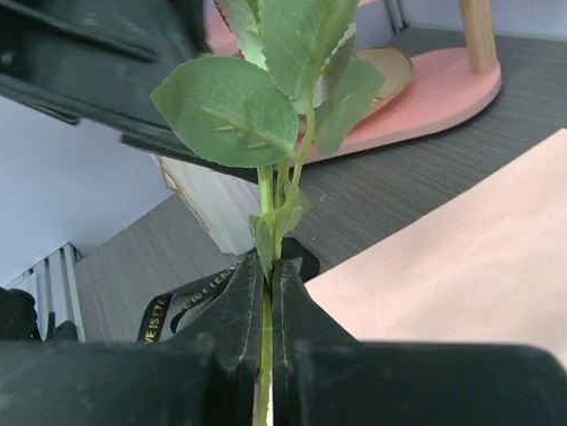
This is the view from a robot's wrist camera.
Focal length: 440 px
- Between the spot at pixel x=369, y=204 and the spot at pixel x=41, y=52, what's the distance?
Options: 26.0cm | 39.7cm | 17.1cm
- 39.7cm
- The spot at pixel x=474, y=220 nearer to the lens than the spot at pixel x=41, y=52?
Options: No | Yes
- No
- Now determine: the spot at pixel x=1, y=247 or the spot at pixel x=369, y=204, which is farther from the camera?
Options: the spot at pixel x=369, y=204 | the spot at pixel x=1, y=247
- the spot at pixel x=1, y=247
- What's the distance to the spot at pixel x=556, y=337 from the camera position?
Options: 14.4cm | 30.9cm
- 30.9cm
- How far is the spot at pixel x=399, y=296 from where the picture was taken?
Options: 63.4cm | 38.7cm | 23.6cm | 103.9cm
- 38.7cm
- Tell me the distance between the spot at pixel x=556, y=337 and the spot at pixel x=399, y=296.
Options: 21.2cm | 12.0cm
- 12.0cm
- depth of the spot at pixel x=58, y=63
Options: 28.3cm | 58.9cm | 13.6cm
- 13.6cm
